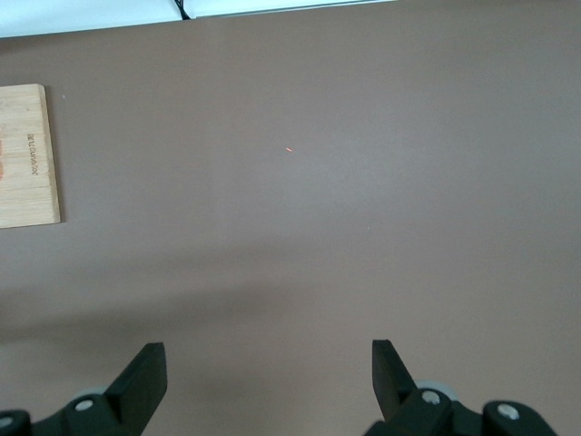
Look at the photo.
Q: Let me know the depth of the spot at 422,64.
A: 60.9 cm
Q: Please tell me the depth of the spot at 179,331 as seen from the camera.
A: 62.8 cm
Q: Compute the depth of the spot at 403,206 in camera coordinates.
A: 61.9 cm
Q: The spot at 47,40 is how far from the camera?
A: 60.6 cm
Q: Guess how far the spot at 294,325 is from the lens.
A: 62.8 cm
Q: Range to the spot at 181,387?
A: 63.2 cm
Q: Q: distance between the spot at 179,331 and the spot at 403,206?
A: 45.8 cm
